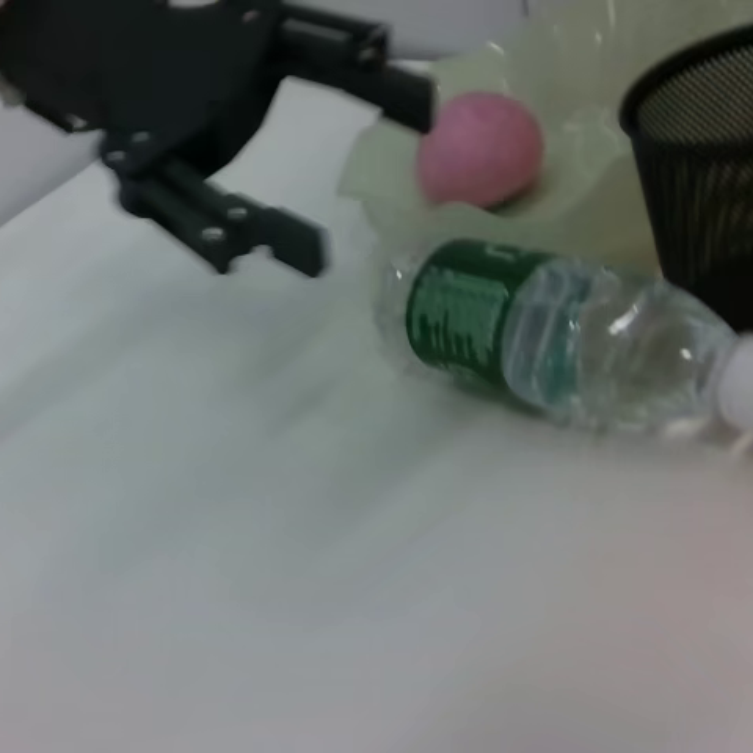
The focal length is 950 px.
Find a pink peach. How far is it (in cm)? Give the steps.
Position in the image: (480, 145)
Edges: (418, 149), (543, 149)
Span in the image = 543 - 418 = 125 px
True span ~ 6.3 cm
Depth = focal length * true span / span in the image = 950 * 6.3 / 125 = 47.9 cm
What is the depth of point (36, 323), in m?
0.675
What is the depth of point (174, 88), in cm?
31.4
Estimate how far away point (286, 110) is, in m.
0.792
